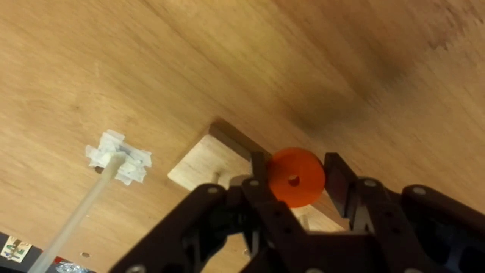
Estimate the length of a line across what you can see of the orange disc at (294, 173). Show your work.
Actual span ≈ 3.5 cm
Endpoints: (288, 148), (303, 206)
Span in pixels = sqrt((303 - 288)^2 + (206 - 148)^2) = 60 px
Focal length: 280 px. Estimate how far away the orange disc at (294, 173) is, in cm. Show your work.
Distance = focal length * actual span / span in pixels = 280 * 3.5 / 60 = 16.3 cm
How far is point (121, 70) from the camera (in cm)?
17.4
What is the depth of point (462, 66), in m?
0.160
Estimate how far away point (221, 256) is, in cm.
28.1
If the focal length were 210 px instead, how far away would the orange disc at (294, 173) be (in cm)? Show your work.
Distance = focal length * actual span / span in pixels = 210 * 3.5 / 60 = 12.2 cm
